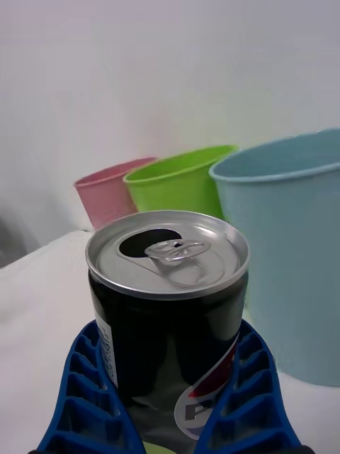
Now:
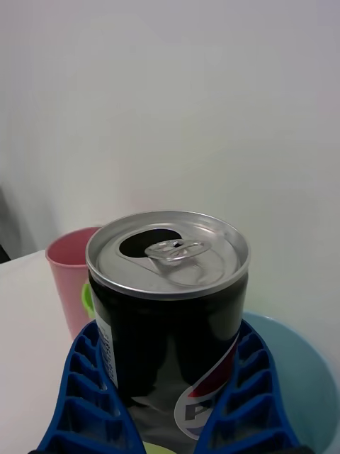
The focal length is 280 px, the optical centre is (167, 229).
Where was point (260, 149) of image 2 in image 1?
out of view
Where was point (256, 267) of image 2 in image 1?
[277, 124]
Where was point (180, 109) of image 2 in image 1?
[170, 7]
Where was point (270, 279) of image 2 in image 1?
[293, 127]
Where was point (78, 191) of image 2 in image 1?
[81, 160]
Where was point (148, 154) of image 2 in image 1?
[147, 74]
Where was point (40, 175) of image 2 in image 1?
[37, 169]
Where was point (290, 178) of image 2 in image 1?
[290, 10]
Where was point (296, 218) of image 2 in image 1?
[304, 48]
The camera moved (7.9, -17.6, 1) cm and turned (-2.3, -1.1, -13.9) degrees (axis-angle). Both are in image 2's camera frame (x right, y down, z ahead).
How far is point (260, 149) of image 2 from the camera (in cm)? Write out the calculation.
Same point in image 1: out of view, so can't triangulate
Depth ≈ 32.5 cm
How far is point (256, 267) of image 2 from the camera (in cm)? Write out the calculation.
Same point in image 1: (277, 124)
Lens distortion: small
With the camera's turn undone = (277, 124) rotated by (2.3, 1.1, 13.9) degrees = (309, 141)
Parallax in y = 141 − 267 = -126 px
Pixels from centre = 141 − 229 = -88 px
Depth = (focal length × move down − pixels from centre × move ahead) ÷ parallax = (280 × (-17.6) − (-88) × 1) ÷ (-126) = (-4928 − (-88)) ÷ (-126) = -4840 ÷ (-126) = 38.4 cm
